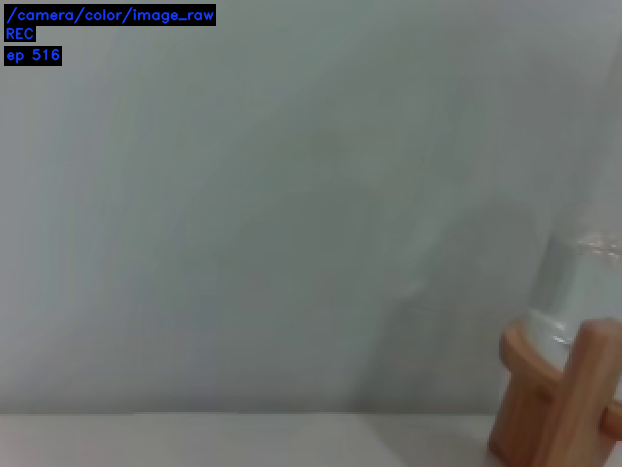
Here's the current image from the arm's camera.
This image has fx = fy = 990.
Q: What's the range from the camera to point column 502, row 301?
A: About 687 mm from the camera.
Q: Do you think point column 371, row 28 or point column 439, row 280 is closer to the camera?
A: Point column 371, row 28, by the look of it.
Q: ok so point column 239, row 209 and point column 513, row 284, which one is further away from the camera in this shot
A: Point column 513, row 284, I'd say.
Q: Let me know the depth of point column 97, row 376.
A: Roughly 546 mm from the viewpoint.
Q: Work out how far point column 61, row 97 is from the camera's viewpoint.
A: The camera is 473 mm from point column 61, row 97.
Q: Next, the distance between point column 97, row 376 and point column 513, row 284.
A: My estimate is 294 mm.
